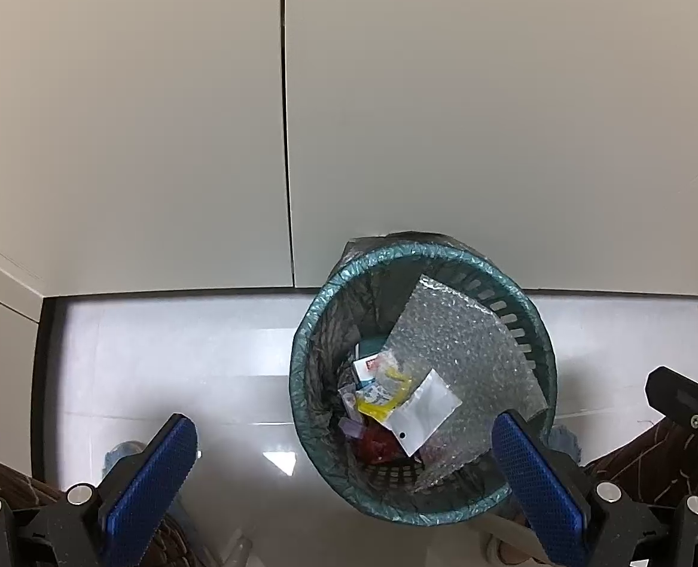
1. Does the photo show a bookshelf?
no
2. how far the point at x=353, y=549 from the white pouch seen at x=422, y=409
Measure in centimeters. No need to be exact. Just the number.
28
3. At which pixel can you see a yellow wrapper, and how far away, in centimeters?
x=375, y=401, 48 cm
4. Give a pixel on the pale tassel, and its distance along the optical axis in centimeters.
no pale tassel visible
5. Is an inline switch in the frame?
no
